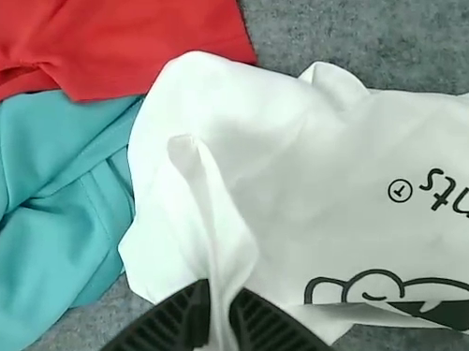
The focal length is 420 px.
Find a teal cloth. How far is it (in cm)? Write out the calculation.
Location: (39, 204)
Edge pixels: (42, 93), (42, 333)
Apparent size = 333 - 93 = 240 px
True size ≈ 12.2 cm
Distance from the camera = focal length · true size / apparent size = 420 · 12.2 / 240 = 21.4 cm
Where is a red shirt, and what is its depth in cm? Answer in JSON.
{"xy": [95, 46], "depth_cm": 22.6}
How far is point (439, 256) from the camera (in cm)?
19.7
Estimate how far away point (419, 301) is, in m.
0.196
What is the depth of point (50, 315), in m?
0.216
